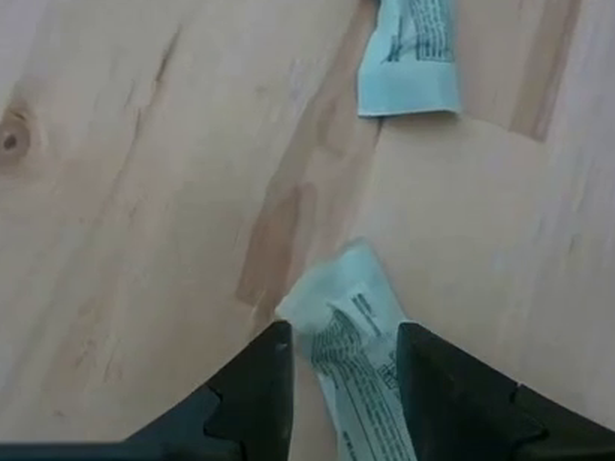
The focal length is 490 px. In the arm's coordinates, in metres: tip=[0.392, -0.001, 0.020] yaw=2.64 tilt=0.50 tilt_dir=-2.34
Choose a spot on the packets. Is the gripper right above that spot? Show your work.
Packets: pixel (362, 377)
Going straight down, the gripper lands at: (341, 342)
Gap right in the picture ≈ 0.005 m
Gap up in the picture ≈ -0.009 m
Picture right, in the arm's axes = (cos(yaw), sin(yaw)) = (cos(2.64), sin(2.64)) = (-0.877, 0.481)
Picture up, in the arm's axes = (-sin(yaw), cos(yaw)) = (-0.481, -0.877)
Move = gap right × picture right + gap up × picture up = 0.005 × (-0.877, 0.481) + (-0.009) × (-0.481, -0.877) = (0.000, 0.010) m
Target = tip + move = (0.392, -0.001) + (0.000, 0.010) = (0.392, 0.009) m
Distance to move = √(0.000² + 0.010²) = 0.010 m
Lined up (within 0.02 m)? 0.010 < 0.02, so yes
